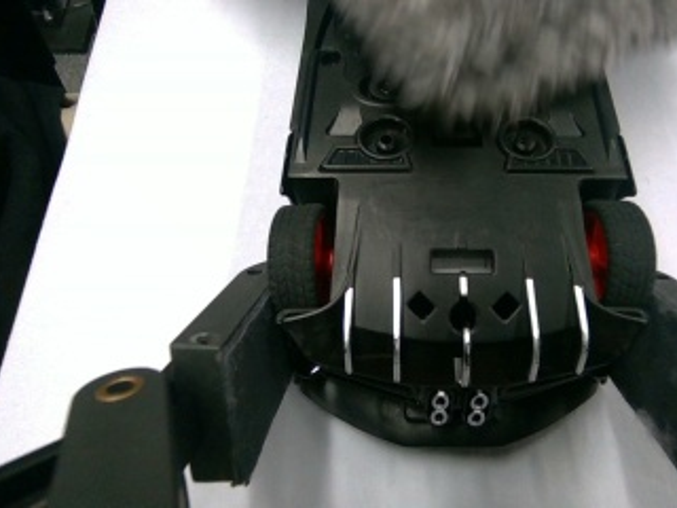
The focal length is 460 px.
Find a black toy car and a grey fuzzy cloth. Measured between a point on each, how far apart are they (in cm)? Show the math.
Black toy car: at (462, 259), depth ≈ 7.3 cm
Grey fuzzy cloth: at (477, 58), depth ≈ 8.3 cm
Offset across the image ≈ 3.7 cm
Depth offset = 8.3 − 7.3 = 1.0 cm
Straight-line distance = √(offset across the image² + depth offset²) = √(3.7² + 1.0²) = 3.8 cm
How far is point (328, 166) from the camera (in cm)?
8.0
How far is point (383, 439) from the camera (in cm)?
8.9
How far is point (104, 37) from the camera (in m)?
0.140
